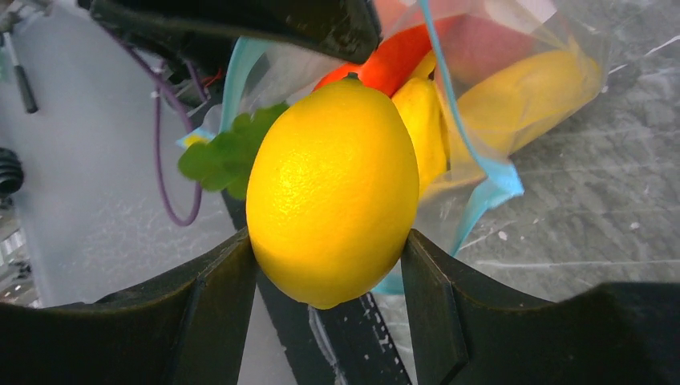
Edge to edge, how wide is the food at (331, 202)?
5.9 cm.
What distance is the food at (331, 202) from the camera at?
10.8 cm.
